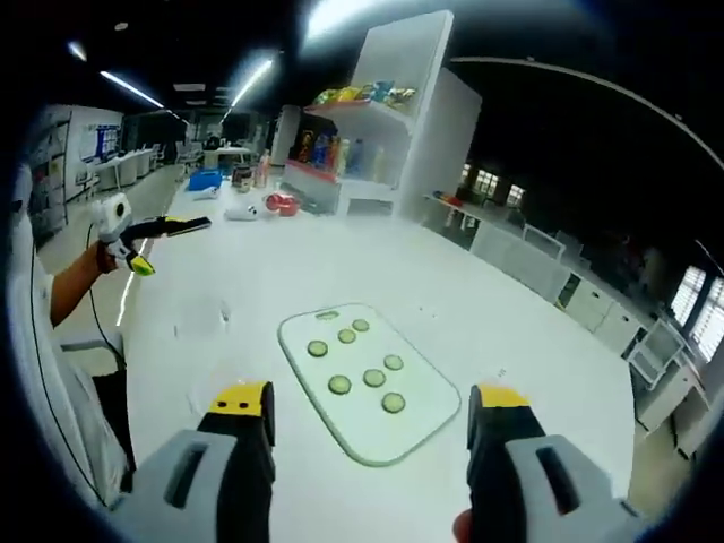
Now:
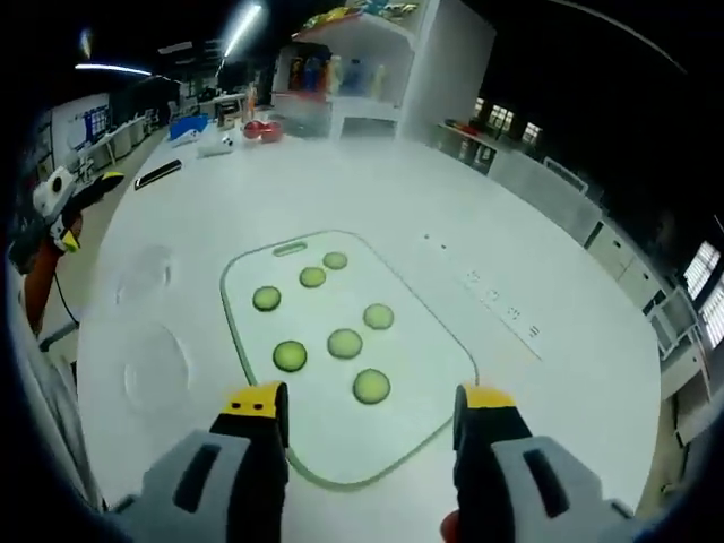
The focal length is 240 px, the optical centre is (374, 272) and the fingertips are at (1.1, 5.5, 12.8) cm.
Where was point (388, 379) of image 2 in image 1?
[403, 398]
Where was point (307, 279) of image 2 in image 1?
[343, 337]
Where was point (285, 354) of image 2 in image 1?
[337, 383]
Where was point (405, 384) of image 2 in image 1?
[414, 401]
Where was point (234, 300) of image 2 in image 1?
[293, 348]
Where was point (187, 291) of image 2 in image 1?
[247, 336]
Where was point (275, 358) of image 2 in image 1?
[330, 385]
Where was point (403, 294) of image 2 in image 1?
[408, 349]
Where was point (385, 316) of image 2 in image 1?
[397, 362]
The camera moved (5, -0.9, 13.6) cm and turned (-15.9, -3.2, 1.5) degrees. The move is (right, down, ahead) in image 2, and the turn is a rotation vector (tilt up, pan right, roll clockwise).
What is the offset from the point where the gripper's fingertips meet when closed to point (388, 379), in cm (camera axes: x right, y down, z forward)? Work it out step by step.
In image 1: (403, 398)
Lens distortion: too large to triangulate
Estimated depth ≈ 20.0 cm
Right of the camera ≈ 1.2 cm
Down from the camera ≈ 9.7 cm
Offset = (right, down, depth) - fingertips = (1.2, 9.7, 20.0) - (1.1, 5.5, 12.8) = (0.1, 4.2, 7.2) cm
Between the fingers? no
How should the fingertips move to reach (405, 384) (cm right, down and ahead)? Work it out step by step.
In image 1: (414, 401)
Lens distortion: too large to triangulate
Estimated depth ≈ 20.2 cm
Right of the camera ≈ 2.9 cm
Down from the camera ≈ 10.3 cm
Offset = (right, down, depth) - fingertips = (2.9, 10.3, 20.2) - (1.1, 5.5, 12.8) = (1.8, 4.8, 7.4) cm
Between the fingers? no
